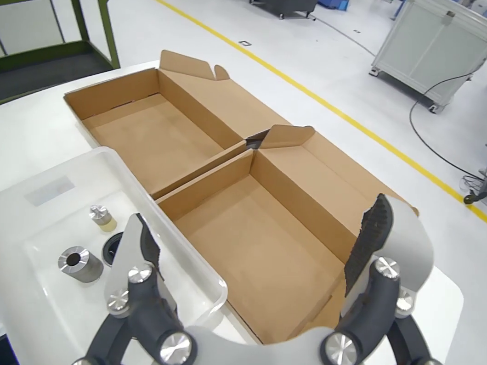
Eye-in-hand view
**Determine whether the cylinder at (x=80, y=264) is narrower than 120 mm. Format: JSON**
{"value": true}

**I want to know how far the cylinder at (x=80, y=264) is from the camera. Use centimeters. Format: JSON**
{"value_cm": 28.4}

